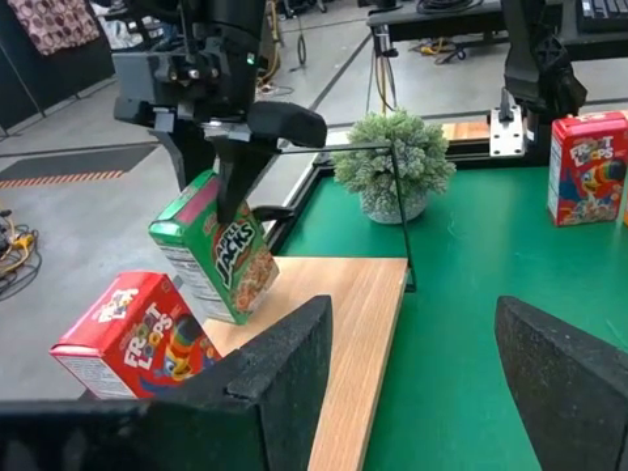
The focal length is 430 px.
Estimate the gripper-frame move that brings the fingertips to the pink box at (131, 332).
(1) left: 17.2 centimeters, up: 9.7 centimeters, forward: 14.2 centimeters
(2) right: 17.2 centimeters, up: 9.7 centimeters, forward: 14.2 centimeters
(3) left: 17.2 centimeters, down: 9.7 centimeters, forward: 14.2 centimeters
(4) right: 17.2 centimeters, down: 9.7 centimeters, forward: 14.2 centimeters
3
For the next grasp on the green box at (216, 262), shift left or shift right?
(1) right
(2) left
2
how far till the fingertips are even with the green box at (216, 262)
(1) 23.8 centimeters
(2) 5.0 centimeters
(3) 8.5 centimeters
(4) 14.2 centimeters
1
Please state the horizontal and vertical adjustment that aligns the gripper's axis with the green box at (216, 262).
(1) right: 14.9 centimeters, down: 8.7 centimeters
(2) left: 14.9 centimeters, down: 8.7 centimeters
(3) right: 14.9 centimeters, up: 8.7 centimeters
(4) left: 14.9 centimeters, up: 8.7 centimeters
2
